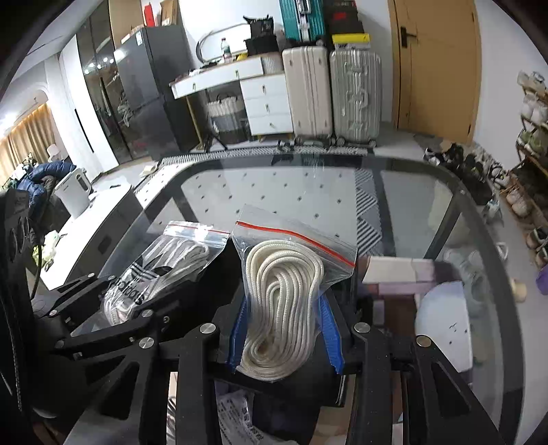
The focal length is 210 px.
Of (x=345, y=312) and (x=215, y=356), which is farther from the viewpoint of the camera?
(x=345, y=312)

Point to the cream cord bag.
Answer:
[284,291]

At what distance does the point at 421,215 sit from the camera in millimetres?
282

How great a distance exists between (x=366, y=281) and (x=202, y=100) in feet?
7.194

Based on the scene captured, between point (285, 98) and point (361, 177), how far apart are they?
48.82 inches

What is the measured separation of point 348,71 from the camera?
97.1 cm

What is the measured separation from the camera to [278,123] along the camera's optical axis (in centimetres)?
142.5

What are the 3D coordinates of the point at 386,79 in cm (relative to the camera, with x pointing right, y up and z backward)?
(88.1, 135.2, -125.6)

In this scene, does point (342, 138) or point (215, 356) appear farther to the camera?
point (342, 138)

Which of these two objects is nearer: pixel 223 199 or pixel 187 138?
pixel 223 199

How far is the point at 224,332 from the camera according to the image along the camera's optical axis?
0.237 feet

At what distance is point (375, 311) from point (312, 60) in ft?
4.739

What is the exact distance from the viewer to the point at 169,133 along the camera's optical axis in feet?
5.152

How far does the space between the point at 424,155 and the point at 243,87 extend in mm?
1432

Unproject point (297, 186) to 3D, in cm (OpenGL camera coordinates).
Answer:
(2.6, 9.7, -38.7)

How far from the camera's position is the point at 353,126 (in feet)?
4.136

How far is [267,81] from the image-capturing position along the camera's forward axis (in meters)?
1.172

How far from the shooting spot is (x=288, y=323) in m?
0.101
